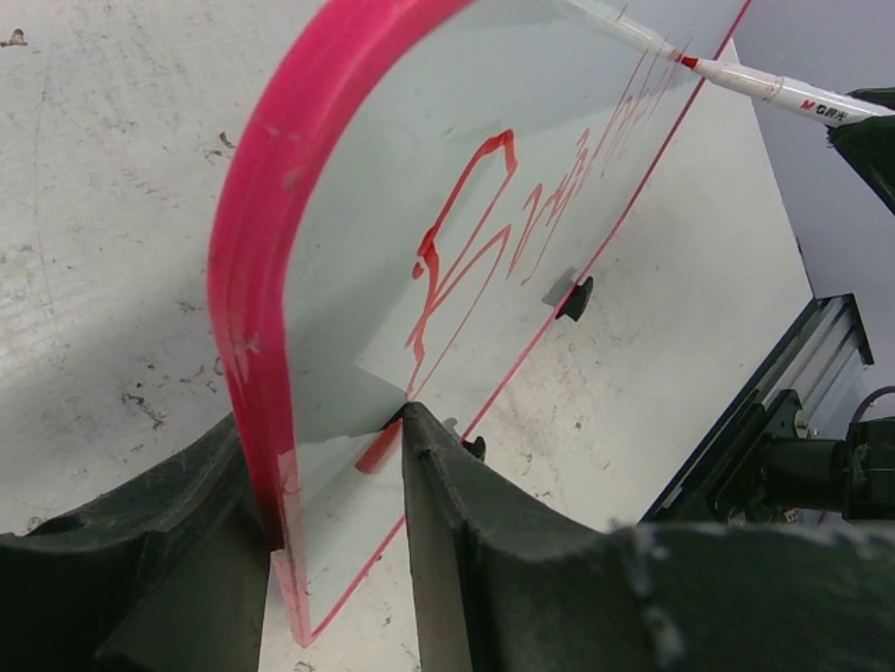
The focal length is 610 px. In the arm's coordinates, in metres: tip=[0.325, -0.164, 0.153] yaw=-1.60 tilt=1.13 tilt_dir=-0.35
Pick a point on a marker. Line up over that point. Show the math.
Marker: pixel (832, 108)
Where the gripper would land: (167, 419)
Gap right in the image ~ 0.160 m
Gap up in the image ~ 0.105 m
Image right, in the arm's axes = (cos(yaw), sin(yaw)) = (cos(-1.60), sin(-1.60)) = (-0.029, -1.000)
Image up, in the arm's axes = (-sin(yaw), cos(yaw)) = (1.000, -0.029)
Move = gap right * image right + gap up * image up = 0.160 * (-0.029, -1.000) + 0.105 * (1.000, -0.029) = (0.100, -0.163) m
New position = tip + move = (0.325, -0.164) + (0.100, -0.163) = (0.425, -0.327) m
Length of the move = sqrt(0.100**2 + (-0.163)**2) = 0.191 m
Already lined up (within 0.02 m)? 0.191 >= 0.02, so no
